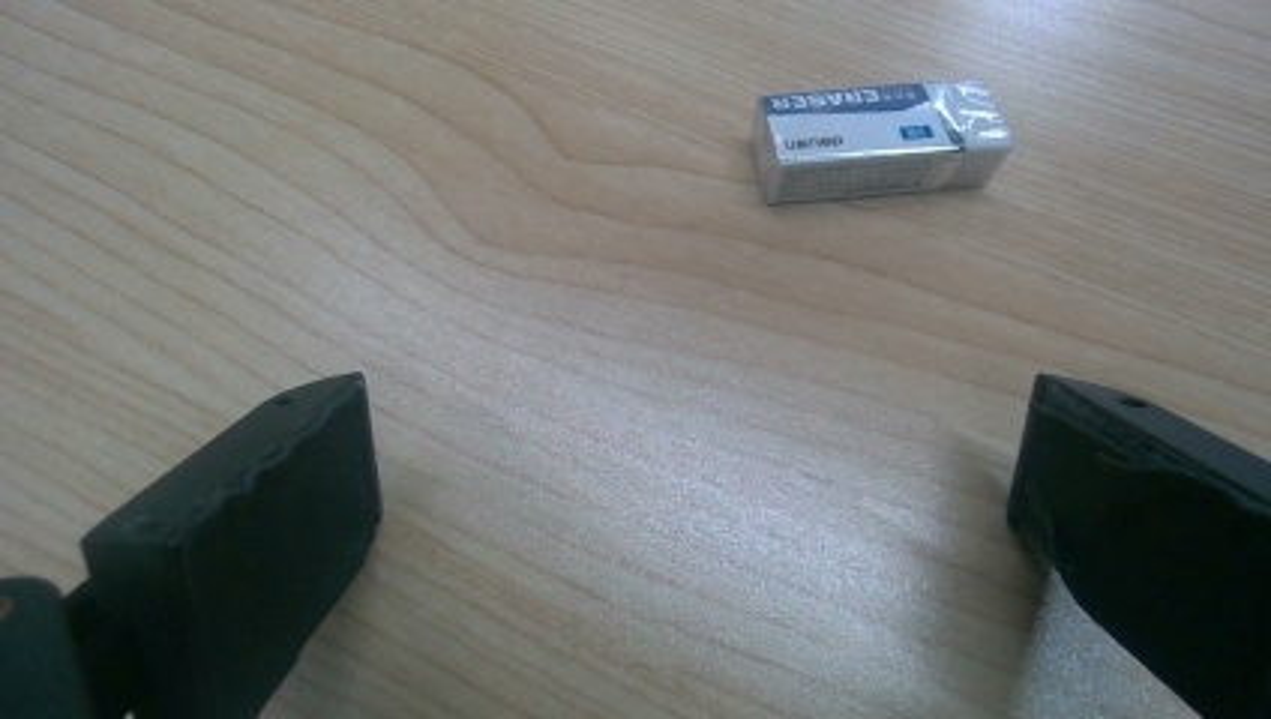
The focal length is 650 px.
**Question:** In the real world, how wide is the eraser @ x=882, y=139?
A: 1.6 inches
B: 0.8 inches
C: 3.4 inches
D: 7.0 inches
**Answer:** B

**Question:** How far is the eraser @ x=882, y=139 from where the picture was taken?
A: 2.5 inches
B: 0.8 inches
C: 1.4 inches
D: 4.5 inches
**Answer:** D

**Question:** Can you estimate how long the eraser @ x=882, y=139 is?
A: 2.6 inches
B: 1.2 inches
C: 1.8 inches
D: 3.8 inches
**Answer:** C

